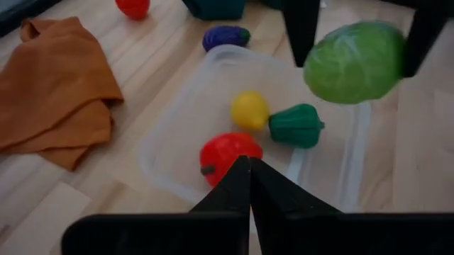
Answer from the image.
<question>Do you know how wide the yellow fruit is? Measure in centimeters. Digits only.</question>
<answer>4.1</answer>
<question>From the camera, how far is the red tomato at pixel (230, 145)? Measure in centimeters. Digits only.</question>
<answer>20.6</answer>
<question>What's the depth of the green cabbage in this frame? Measure in centimeters. Digits only.</question>
<answer>10.9</answer>
<question>which is deeper the purple eggplant or the yellow fruit</question>
<answer>purple eggplant</answer>
<question>distance the purple eggplant at pixel (223, 35) and the green cabbage at pixel (353, 60)
Measure in centimeters. Digits only.</question>
<answer>25.6</answer>
